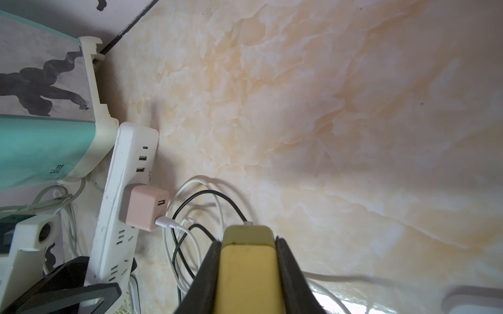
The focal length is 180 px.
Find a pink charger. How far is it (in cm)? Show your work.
Position in the image: (144, 207)
Edges: (129, 203), (165, 212)
Size in pixels = √((165 - 129)² + (212 - 203)²) = 37 px
True size ≈ 4.1 cm
Distance = focal length × true size / size in pixels = 180 × 4.1 / 37 = 19.9 cm
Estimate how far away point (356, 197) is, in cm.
12.6
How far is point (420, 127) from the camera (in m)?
0.108
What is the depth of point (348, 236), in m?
0.129
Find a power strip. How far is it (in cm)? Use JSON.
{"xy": [131, 163], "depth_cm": 21.4}
